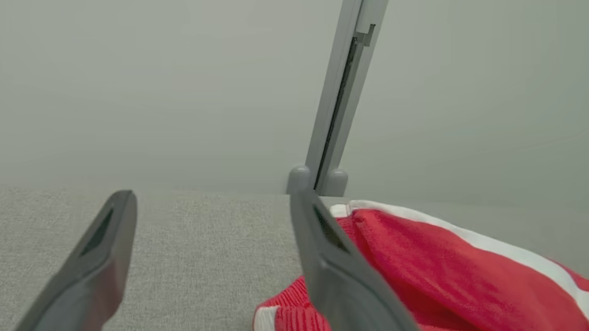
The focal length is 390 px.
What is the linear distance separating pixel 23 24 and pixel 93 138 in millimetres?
208

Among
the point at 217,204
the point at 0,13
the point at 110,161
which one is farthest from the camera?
the point at 110,161

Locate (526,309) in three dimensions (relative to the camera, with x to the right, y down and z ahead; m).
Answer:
(0.119, 0.075, 0.222)

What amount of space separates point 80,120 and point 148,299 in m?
0.491

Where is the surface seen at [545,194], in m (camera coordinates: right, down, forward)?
(0.512, 0.060, 0.893)

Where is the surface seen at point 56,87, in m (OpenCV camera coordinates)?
(-0.387, -0.131, 0.583)

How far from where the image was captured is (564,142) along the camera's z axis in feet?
2.733

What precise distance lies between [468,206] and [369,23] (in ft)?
1.098

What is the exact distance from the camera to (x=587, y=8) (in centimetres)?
70.5

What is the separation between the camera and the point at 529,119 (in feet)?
2.600

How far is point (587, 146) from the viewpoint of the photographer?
0.849 meters

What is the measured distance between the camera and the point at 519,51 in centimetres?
72.1

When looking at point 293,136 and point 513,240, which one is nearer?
point 513,240

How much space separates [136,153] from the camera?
671mm

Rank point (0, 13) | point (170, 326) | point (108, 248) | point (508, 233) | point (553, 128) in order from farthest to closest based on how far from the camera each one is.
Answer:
point (553, 128)
point (0, 13)
point (508, 233)
point (170, 326)
point (108, 248)

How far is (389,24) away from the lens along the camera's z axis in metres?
0.657

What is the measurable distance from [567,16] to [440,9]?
0.711ft

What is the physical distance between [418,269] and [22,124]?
655 mm

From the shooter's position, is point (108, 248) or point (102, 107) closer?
point (108, 248)

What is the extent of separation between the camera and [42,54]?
0.554 metres

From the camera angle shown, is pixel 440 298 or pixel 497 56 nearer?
pixel 440 298

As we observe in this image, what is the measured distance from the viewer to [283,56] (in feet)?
2.110

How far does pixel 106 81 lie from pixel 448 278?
22.32 inches
